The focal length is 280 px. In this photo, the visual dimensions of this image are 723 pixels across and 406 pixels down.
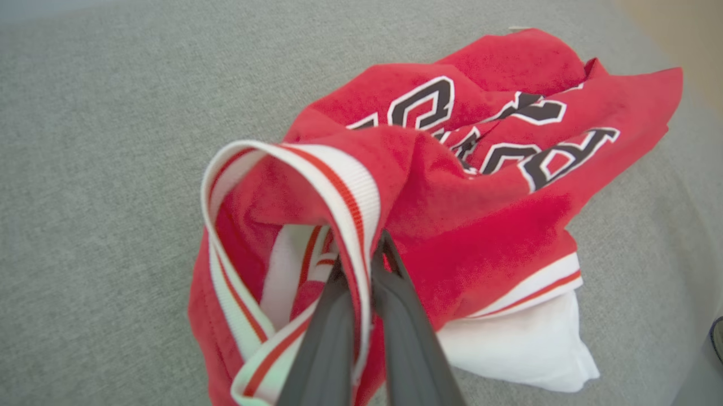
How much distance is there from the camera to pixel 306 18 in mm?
202

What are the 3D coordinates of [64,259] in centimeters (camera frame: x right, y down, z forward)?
(-12.6, 1.9, 10.9)

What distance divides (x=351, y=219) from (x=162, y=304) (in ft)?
0.307

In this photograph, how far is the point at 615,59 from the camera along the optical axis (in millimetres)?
315

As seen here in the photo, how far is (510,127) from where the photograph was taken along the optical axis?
14.9 centimetres

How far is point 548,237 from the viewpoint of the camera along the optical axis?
0.437 ft

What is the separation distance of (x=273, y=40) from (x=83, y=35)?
4.61 inches

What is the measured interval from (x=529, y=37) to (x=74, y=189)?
292 mm

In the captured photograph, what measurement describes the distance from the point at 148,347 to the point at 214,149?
94 mm

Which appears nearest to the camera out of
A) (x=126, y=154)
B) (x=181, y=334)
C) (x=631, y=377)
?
(x=181, y=334)

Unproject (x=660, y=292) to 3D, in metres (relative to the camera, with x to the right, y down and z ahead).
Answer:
(0.216, 0.057, 0.190)

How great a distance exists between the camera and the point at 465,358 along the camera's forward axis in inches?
4.54

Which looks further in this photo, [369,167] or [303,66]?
[303,66]

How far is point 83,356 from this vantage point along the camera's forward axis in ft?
0.325

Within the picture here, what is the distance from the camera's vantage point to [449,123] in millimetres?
152

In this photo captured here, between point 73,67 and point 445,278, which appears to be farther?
point 73,67

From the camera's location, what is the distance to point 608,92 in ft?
0.544

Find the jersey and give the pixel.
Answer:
[508,186]
